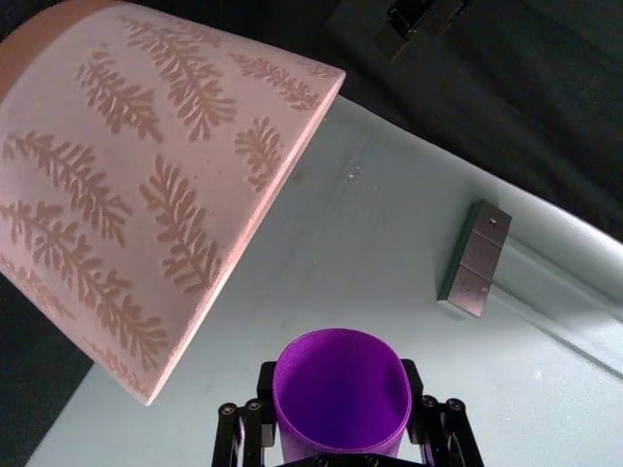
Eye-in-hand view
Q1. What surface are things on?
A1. They are on a pale grey surface with dark fabric around it.

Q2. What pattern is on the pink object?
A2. Raised leafy fronds

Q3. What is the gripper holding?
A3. The gripper is holding a purple cup.

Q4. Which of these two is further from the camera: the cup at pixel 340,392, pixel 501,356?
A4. Pixel 501,356

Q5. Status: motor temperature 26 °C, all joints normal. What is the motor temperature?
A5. The motor temperature is 26 °C.

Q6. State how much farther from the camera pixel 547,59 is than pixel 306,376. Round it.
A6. Approx. 0.53m

